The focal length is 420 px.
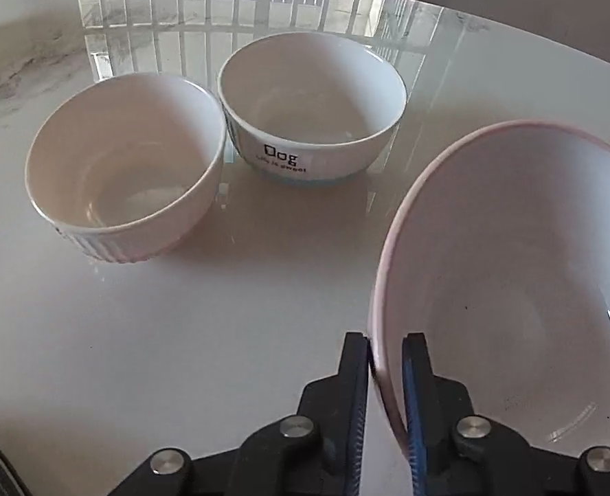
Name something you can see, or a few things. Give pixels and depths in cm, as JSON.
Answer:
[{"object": "pink bowl", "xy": [535, 300], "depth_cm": 16.3}]

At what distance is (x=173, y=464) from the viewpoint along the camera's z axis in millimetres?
70

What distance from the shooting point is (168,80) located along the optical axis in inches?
9.04

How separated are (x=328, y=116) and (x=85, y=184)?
0.177m

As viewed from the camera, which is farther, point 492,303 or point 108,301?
point 108,301

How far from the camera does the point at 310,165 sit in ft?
0.732

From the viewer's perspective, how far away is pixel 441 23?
0.426m

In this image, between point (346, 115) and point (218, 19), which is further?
point (218, 19)

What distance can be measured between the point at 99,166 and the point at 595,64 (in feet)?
2.002

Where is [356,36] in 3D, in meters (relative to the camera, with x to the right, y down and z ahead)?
(0.046, -0.212, 0.384)

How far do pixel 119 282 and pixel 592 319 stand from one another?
0.812 ft

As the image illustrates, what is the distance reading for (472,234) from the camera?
159mm

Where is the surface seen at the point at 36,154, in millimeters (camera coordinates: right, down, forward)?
(-151, -48, 195)

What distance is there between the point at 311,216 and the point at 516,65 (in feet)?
1.071

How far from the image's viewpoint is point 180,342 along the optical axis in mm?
214

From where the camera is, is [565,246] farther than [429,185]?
Yes

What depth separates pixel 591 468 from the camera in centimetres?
5.6

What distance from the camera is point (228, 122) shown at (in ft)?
0.741
